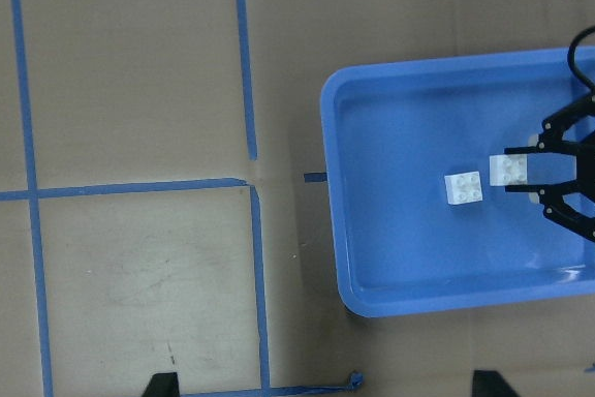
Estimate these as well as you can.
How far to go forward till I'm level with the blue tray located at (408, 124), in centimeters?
About 39.5cm.
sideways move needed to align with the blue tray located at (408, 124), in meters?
0.117m right.
